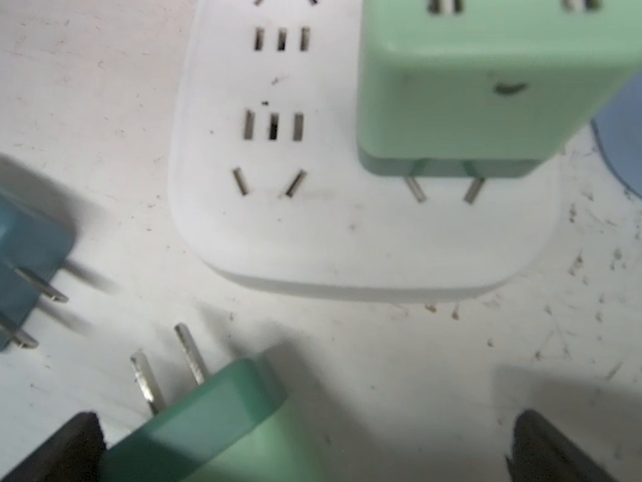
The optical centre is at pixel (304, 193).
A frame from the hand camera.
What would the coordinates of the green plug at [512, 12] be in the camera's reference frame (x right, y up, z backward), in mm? (28, 23, -57)
